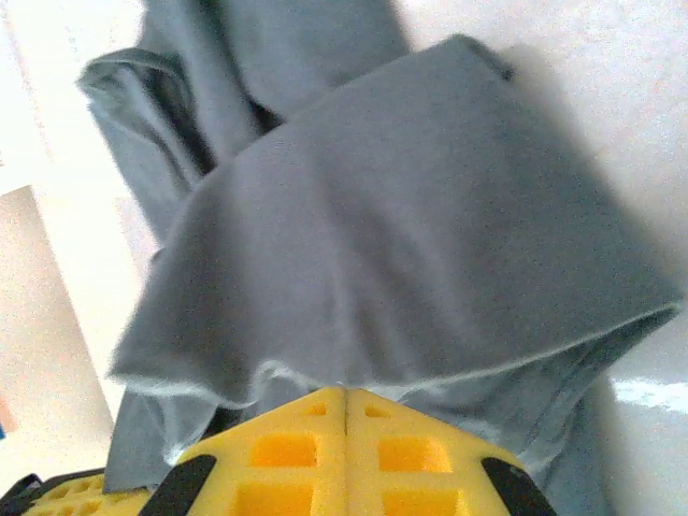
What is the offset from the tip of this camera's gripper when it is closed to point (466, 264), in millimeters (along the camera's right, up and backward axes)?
(30, 32, -14)

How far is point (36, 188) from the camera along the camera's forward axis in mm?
583

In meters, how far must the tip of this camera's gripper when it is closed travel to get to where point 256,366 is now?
0.051

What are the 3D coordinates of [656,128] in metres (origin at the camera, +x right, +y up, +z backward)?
(0.071, 0.029, -0.095)

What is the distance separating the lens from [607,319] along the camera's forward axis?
0.320 ft

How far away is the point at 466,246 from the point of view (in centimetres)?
10.8

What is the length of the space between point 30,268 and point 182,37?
2.042ft

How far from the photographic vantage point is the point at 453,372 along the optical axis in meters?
0.105

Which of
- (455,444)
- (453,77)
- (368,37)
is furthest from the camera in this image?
(368,37)

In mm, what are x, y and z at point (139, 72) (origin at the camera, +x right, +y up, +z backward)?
(-106, 97, -218)

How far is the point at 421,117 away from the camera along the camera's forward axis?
0.116 m

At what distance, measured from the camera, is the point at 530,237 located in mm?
104

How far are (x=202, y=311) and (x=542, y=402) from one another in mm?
110

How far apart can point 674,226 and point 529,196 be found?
3.2 centimetres

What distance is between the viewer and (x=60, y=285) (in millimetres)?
671

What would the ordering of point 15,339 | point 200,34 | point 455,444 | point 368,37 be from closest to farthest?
1. point 455,444
2. point 368,37
3. point 200,34
4. point 15,339

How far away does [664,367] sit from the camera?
0.351 ft

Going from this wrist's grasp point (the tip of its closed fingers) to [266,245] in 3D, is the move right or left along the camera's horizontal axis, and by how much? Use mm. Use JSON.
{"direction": "left", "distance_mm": 27}

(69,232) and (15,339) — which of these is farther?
(15,339)

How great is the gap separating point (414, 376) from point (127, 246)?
1.123ft

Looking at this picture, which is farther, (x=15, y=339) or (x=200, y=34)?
(x=15, y=339)

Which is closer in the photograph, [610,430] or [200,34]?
[610,430]

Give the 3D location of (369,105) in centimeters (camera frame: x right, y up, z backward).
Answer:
(0.8, 4.5, -12.4)

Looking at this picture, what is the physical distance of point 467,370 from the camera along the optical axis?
104 mm

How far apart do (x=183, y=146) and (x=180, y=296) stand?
4.62 inches

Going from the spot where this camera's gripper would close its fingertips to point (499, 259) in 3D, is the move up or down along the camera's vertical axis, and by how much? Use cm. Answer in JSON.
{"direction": "up", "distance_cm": 3.3}
